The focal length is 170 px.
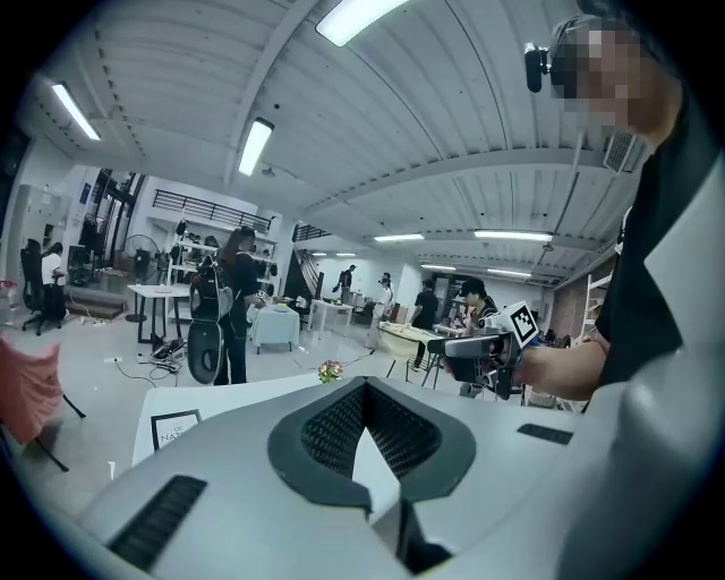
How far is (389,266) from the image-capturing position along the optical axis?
15.081 feet

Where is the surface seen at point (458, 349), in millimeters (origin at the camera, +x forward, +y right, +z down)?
(239, 148, 90)

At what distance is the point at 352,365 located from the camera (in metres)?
2.712

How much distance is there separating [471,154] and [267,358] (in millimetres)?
3692

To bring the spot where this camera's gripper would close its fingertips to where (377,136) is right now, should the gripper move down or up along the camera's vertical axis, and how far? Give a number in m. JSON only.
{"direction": "up", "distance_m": 1.787}

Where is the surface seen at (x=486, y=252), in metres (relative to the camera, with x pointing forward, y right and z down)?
(3.885, 3.262, -1.049)

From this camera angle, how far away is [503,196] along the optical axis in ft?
6.035

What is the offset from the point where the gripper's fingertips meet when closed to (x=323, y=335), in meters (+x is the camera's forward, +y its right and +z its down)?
(3.753, -0.928, 0.980)

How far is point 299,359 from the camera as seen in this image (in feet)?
8.168

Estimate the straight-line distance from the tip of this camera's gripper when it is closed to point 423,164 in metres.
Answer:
2.493

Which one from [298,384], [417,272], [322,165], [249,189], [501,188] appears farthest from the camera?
[417,272]

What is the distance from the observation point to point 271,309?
8.185 feet

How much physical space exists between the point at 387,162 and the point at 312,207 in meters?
2.368

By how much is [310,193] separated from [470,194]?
289.9 centimetres

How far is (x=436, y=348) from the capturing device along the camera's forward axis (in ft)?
0.867

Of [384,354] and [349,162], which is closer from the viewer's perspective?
[349,162]

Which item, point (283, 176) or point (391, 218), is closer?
point (283, 176)

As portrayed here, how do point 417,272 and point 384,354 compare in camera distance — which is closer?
point 384,354

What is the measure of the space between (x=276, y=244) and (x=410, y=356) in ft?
11.626

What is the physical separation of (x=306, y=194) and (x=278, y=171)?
0.834 meters

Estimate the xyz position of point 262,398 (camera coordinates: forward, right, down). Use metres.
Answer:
(0.523, -0.375, 0.398)

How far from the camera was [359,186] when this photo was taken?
261.4 centimetres

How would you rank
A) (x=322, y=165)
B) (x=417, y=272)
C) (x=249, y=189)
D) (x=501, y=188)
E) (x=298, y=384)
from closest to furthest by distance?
(x=298, y=384) < (x=501, y=188) < (x=322, y=165) < (x=249, y=189) < (x=417, y=272)

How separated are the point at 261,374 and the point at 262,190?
12.030 ft

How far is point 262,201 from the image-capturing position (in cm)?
335.5

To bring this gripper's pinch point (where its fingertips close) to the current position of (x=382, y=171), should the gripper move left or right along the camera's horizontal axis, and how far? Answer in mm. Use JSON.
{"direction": "right", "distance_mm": 270}

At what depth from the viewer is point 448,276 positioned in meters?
4.660
